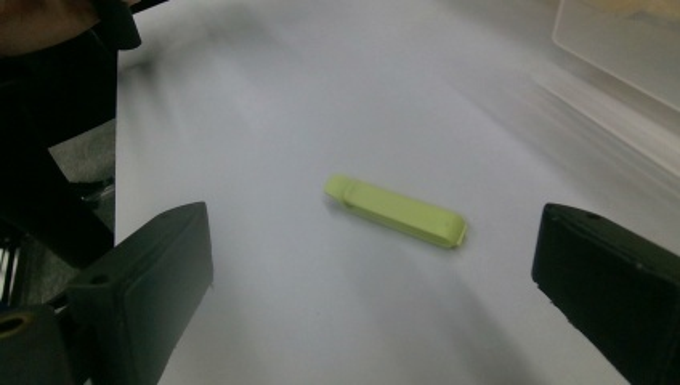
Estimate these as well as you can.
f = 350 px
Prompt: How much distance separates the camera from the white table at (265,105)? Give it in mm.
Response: 241

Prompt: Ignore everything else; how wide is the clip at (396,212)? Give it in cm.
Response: 1.5

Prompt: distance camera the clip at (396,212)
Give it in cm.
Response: 15.7

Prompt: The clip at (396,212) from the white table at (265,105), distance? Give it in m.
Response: 0.134

